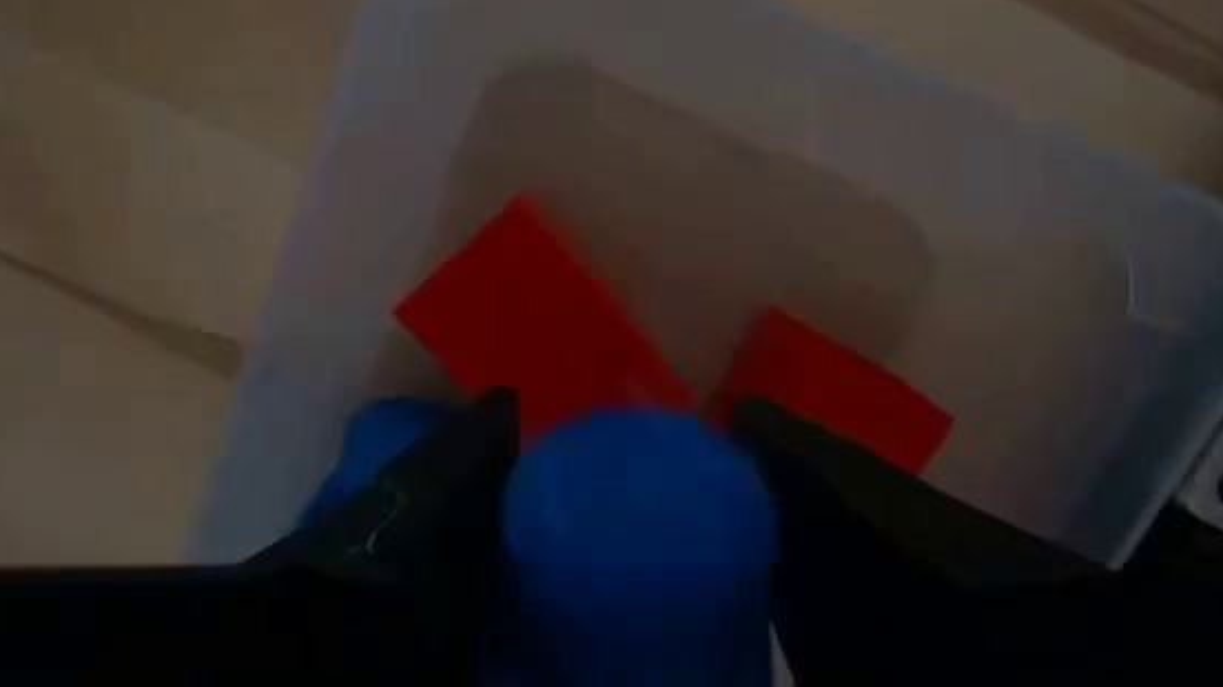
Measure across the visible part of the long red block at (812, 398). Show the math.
Actual span ≈ 4.3 cm
Endpoints: (733, 359), (929, 457)
Apparent span = √((929 - 733)² + (457 - 359)²) = 219 px
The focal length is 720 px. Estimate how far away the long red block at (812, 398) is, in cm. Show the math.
Depth = focal length · actual span / apparent span = 720 · 4.3 / 219 = 14.1 cm
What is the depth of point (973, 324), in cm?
16.3
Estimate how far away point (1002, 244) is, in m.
0.160
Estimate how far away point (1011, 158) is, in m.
0.156
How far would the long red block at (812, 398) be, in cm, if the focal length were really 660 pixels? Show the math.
Depth = focal length · actual span / apparent span = 660 · 4.3 / 219 = 13.0 cm
